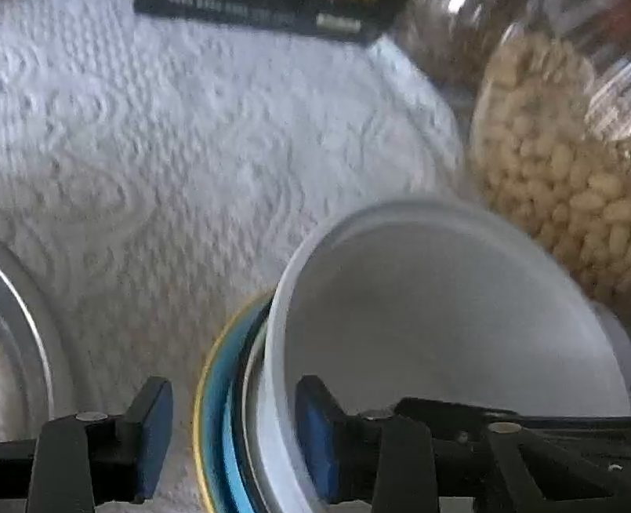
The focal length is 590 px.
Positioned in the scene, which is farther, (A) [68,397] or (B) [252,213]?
(B) [252,213]

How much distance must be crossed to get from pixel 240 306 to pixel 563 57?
300mm

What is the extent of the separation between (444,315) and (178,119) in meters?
0.225

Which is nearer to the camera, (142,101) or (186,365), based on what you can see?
(186,365)

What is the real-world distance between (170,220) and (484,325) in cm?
17.6

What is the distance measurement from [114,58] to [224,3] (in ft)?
0.377

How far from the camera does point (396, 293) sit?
0.706 feet

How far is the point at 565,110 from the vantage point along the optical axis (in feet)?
1.276

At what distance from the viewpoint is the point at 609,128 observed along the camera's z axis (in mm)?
379

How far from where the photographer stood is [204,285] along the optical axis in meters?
0.295

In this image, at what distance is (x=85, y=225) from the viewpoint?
0.283 m

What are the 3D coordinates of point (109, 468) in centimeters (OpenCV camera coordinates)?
(-3.4, 3.7, 9.1)

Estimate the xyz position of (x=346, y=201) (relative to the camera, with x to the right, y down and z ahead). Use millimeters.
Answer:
(20, -36, 386)

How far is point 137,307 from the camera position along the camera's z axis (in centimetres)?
27.0

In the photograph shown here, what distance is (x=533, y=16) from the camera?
0.418 m

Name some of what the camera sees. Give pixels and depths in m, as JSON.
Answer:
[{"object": "white bowl", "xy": [434, 328], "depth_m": 0.223}, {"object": "peanut jar", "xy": [630, 140], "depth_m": 0.372}]

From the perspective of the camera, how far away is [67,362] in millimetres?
176

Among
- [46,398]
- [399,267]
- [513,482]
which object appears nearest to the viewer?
[513,482]
